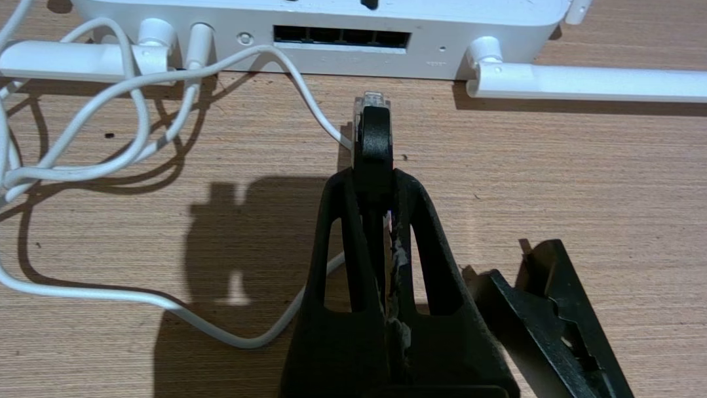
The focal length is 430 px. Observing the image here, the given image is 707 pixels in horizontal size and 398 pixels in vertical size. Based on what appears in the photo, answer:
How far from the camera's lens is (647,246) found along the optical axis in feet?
0.558

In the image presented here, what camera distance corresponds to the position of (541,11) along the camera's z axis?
0.554 feet

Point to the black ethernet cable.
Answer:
(373, 137)

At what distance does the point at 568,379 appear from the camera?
12.2 cm

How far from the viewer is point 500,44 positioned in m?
0.172

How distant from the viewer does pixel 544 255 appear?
0.145 m

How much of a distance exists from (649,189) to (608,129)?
0.031 m

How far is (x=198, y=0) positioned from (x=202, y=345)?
118mm

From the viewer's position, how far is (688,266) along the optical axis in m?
0.171

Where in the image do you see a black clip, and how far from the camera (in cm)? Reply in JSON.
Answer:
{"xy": [561, 328], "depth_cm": 12.8}

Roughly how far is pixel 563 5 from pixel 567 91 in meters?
0.035

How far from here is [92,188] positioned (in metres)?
0.147

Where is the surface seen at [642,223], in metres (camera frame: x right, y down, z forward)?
(0.115, 0.010, 0.174)

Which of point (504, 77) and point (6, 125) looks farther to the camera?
point (504, 77)

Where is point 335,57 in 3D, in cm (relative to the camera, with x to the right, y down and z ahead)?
(-0.8, -5.8, 17.5)

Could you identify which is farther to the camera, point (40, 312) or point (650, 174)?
point (650, 174)

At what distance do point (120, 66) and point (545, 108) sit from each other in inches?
6.77

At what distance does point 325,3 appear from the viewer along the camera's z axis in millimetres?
156
